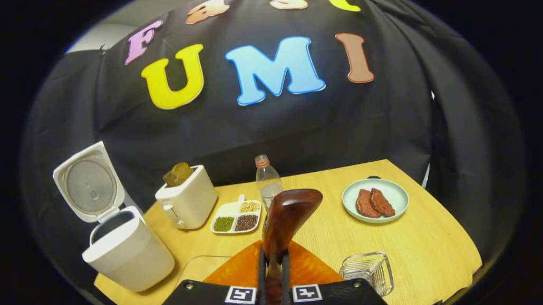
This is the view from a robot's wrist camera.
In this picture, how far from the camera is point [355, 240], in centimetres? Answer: Around 31.6 cm
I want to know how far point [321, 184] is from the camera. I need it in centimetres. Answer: Around 61.0 cm
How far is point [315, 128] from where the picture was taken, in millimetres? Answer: Around 714 mm
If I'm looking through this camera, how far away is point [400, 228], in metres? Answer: Around 0.292 m
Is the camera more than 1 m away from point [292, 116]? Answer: No
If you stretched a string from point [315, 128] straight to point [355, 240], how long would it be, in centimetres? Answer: Around 53.3 cm
